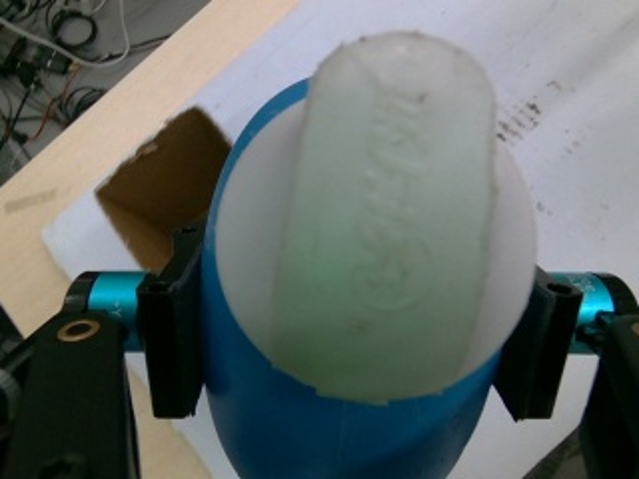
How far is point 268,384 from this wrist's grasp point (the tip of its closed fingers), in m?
0.04

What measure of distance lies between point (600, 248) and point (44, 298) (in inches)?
22.77

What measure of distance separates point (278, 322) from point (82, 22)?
156.6 centimetres

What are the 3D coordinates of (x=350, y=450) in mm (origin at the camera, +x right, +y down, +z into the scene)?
(5, 38, 78)

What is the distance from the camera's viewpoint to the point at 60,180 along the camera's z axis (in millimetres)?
490

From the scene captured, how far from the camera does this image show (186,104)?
18.93 inches

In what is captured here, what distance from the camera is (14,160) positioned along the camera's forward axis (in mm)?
1230

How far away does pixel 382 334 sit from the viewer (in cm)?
6.2

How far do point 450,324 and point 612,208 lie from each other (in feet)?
1.50

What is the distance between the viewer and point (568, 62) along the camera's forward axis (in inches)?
17.99

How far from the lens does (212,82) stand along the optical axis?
48.1cm

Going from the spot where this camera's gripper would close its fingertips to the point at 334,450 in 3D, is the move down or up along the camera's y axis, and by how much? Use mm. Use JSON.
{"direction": "down", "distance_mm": 31}

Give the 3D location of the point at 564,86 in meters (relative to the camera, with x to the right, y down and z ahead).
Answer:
(0.250, -0.157, 0.453)

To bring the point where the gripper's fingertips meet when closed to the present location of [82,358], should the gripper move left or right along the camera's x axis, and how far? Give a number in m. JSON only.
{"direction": "left", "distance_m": 0.039}

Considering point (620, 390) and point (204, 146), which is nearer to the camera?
point (620, 390)

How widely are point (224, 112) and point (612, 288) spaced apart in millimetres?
444

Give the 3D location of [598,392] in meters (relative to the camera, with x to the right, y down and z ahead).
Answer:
(0.047, 0.026, 0.076)

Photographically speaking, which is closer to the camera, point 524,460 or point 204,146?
point 204,146

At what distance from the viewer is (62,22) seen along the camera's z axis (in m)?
1.28

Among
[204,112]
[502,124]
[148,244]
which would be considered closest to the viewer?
[204,112]

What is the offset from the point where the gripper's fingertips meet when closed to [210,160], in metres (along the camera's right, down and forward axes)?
(-0.097, -0.074, 0.249)

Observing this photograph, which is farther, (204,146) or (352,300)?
(204,146)

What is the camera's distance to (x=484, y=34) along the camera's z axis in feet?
1.54

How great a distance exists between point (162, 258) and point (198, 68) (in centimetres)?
27.8

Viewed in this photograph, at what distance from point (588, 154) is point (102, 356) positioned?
492 mm

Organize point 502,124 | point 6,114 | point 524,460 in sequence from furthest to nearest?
point 6,114
point 502,124
point 524,460

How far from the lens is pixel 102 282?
8.4cm
